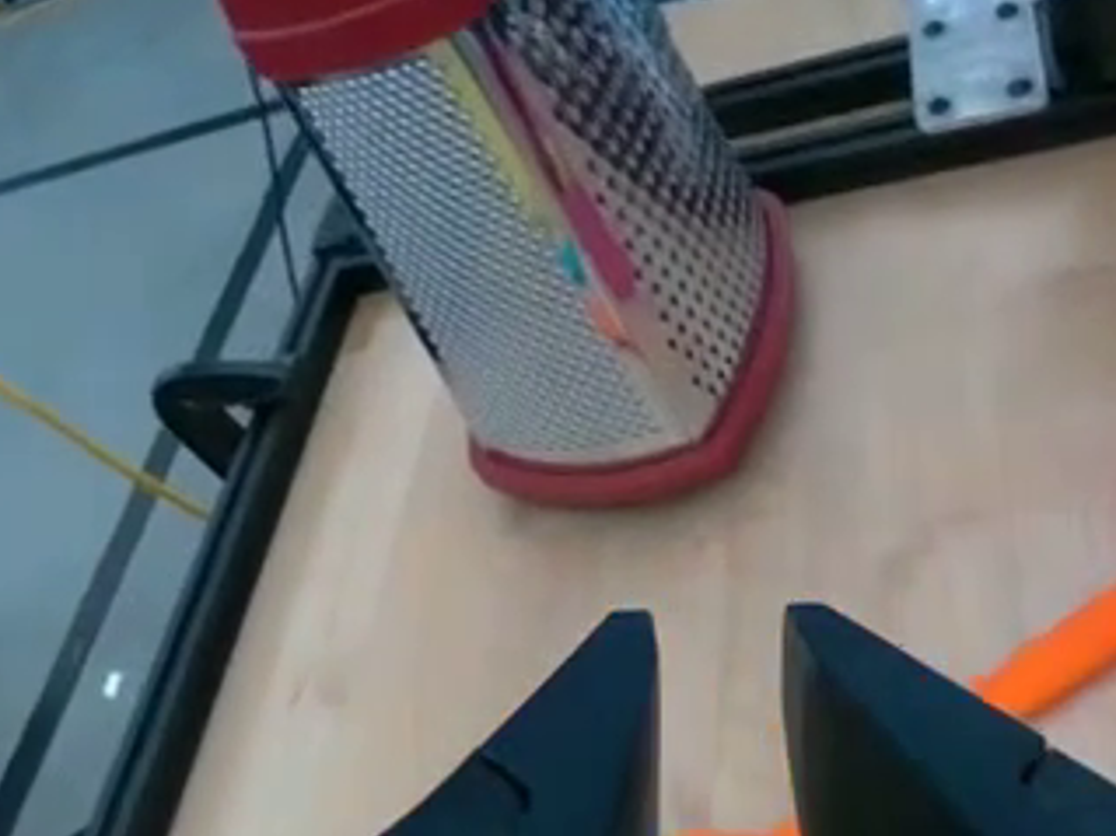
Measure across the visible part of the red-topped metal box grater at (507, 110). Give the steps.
Actual span ≈ 11.8 cm
Edges: (347, 198), (667, 24)
Span in pixels = √((667 − 347)² + (198 − 24)²) = 364 px
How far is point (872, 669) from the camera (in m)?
0.089
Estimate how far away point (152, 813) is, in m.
0.406
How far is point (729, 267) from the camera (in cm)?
39.7
